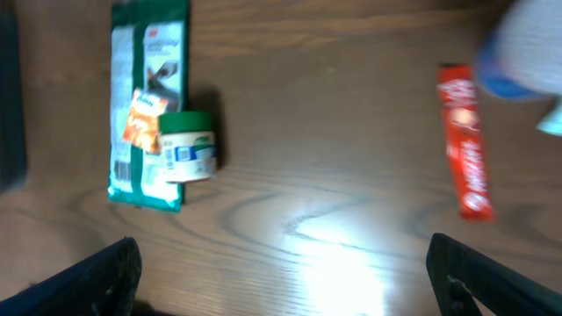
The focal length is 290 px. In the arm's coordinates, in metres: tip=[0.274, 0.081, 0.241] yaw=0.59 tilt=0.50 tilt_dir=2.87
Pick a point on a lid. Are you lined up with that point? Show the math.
Lid: at (191, 121)
Where the gripper would land: (351, 174)
Offset right in the picture ~ -0.179 m
Offset up in the picture ~ 0.061 m
Picture right, in the arm's axes = (cos(yaw), sin(yaw)) = (cos(0.59), sin(0.59)) = (0.831, 0.556)
Picture up, in the arm's axes = (-sin(yaw), cos(yaw)) = (-0.556, 0.831)
Move = offset right * picture right + offset up * picture up = -0.179 * (0.831, 0.556) + 0.061 * (-0.556, 0.831) = (-0.183, -0.049) m
Goal = tip + move = (0.274, 0.081) + (-0.183, -0.049) = (0.091, 0.032) m
Distance to move = sqrt((-0.183)**2 + (-0.049)**2) = 0.189 m
Lined up (within 0.02 m)? 0.189 >= 0.02, so no
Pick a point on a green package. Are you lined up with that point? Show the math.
Green package: at (151, 23)
Where the gripper would land: (351, 174)
Offset right in the picture ~ -0.271 m
Offset up in the picture ~ 0.201 m
Picture right, in the arm's axes = (cos(yaw), sin(yaw)) = (cos(0.59), sin(0.59)) = (0.831, 0.556)
Picture up, in the arm's axes = (-sin(yaw), cos(yaw)) = (-0.556, 0.831)
Move = offset right * picture right + offset up * picture up = -0.271 * (0.831, 0.556) + 0.201 * (-0.556, 0.831) = (-0.337, 0.016) m
Goal = tip + move = (0.274, 0.081) + (-0.337, 0.016) = (-0.063, 0.097) m
Distance to move = sqrt((-0.337)**2 + 0.016**2) = 0.337 m
Lined up (within 0.02 m)? 0.337 >= 0.02, so no
